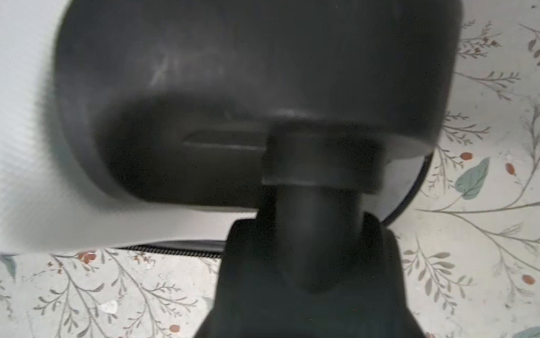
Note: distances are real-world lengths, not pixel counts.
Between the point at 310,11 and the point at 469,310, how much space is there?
0.262 metres

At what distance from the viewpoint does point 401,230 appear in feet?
0.844

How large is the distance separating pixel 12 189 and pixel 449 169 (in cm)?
25.4

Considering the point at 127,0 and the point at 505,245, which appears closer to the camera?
the point at 127,0

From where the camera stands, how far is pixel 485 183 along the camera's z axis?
24.4cm

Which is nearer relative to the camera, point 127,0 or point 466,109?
point 127,0

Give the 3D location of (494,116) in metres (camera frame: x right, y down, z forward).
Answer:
(0.167, -0.037, 0.243)

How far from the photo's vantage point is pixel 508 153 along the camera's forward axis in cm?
24.0

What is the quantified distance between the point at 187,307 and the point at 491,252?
0.228m

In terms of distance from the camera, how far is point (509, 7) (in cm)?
24.2

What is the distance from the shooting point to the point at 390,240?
74 mm

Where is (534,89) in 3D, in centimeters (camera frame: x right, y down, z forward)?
(19.6, -5.4, 23.7)

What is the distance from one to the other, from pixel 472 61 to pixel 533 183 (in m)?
0.094

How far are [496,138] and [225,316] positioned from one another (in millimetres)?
249

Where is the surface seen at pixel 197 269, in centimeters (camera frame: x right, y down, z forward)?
(-5.4, 7.1, 29.4)

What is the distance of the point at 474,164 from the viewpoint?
0.807 ft

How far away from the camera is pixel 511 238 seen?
23.9cm

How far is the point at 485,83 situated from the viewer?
0.804ft

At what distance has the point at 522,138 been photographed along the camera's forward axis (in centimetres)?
23.8

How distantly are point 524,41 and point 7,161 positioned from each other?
30.6 centimetres

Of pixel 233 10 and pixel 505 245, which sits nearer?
pixel 233 10
